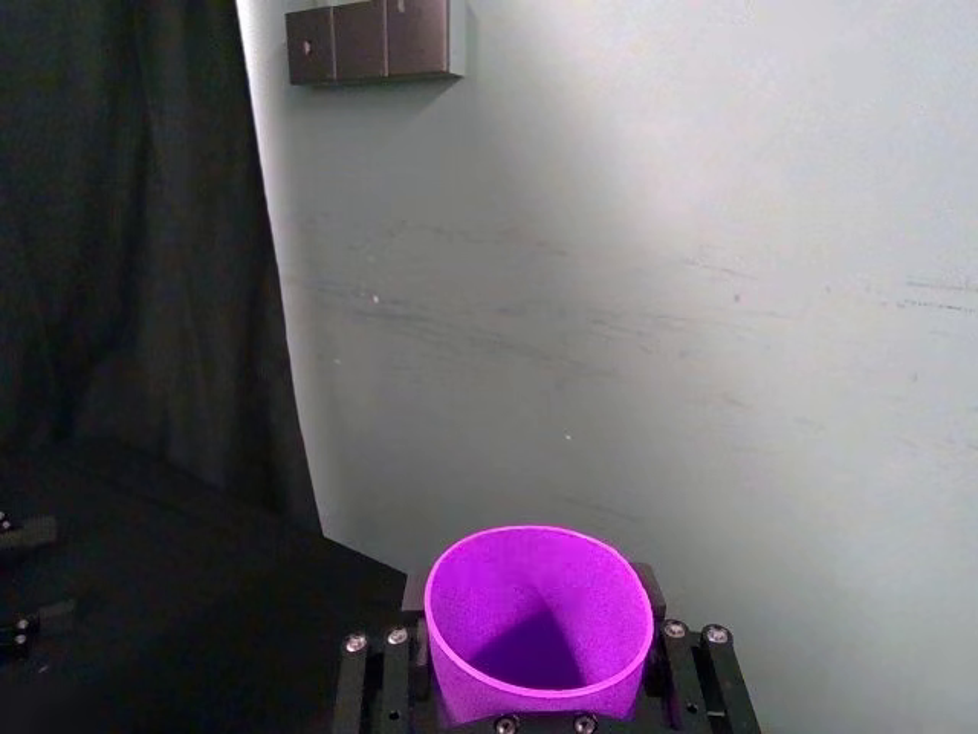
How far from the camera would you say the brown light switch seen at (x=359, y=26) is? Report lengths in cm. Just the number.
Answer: 74.7
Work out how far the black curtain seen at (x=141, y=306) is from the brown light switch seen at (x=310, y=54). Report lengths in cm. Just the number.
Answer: 42.5
